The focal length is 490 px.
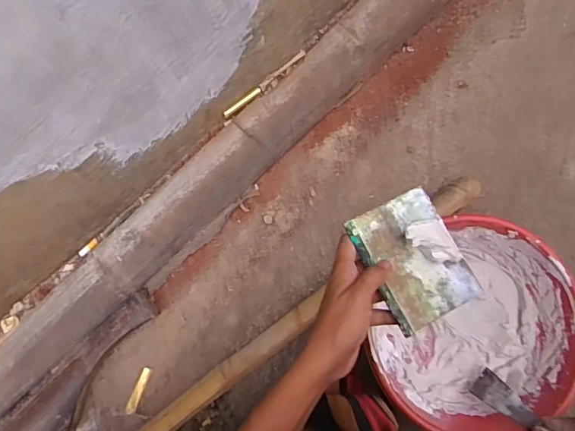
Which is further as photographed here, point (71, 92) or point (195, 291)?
point (195, 291)

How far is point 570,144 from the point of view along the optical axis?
0.700 metres

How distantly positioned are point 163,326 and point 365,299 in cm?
34.3

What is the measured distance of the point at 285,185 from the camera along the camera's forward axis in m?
0.685

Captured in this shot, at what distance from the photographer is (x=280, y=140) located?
651 millimetres

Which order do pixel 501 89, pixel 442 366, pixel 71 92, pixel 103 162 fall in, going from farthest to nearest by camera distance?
pixel 501 89, pixel 442 366, pixel 103 162, pixel 71 92

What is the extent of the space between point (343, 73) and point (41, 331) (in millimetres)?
501

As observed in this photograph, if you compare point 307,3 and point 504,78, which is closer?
point 307,3

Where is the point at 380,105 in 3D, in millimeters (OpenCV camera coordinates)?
(134, -159, 701)

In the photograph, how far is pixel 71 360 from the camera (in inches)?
24.15

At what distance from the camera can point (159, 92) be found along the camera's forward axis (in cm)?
48.8

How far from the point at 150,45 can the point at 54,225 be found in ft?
0.761

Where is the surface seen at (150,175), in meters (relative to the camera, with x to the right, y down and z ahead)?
(-0.174, -0.051, 0.626)

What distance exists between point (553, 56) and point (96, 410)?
31.89 inches

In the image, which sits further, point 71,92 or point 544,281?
point 544,281

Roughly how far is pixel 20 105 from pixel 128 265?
28.3 cm

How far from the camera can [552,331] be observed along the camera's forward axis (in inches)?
24.15

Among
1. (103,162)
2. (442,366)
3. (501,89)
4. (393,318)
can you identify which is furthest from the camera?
(501,89)

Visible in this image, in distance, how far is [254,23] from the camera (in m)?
0.523

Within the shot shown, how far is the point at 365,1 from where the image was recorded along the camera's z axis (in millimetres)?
658

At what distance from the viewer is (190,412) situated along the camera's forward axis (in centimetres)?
57.4

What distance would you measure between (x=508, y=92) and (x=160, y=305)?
1.907 ft

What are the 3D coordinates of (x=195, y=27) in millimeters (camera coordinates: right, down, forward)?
(-84, -173, 452)
